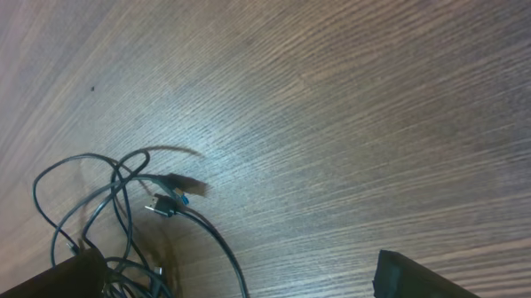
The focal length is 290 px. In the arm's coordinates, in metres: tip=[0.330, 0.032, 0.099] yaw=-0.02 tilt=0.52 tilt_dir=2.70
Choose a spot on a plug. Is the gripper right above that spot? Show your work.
Plug: at (162, 207)
Spot straight below the gripper: (321, 179)
Gap right in the picture ≈ -0.139 m
Gap up in the picture ≈ -0.046 m
Picture right, in the arm's axes = (cos(yaw), sin(yaw)) = (cos(-0.02), sin(-0.02)) = (1.000, -0.020)
Picture up, in the arm's axes = (-sin(yaw), cos(yaw)) = (0.020, 1.000)
Move = gap right · picture right + gap up · picture up = -0.139 · (1.000, -0.020) + (-0.046) · (0.020, 1.000) = (-0.140, -0.043) m
New position = tip + move = (0.330, 0.032) + (-0.140, -0.043) = (0.190, -0.011) m
Distance to move = √((-0.140)² + (-0.043)²) = 0.146 m
Lined up (within 0.02 m)? 0.146 ≥ 0.02, so no
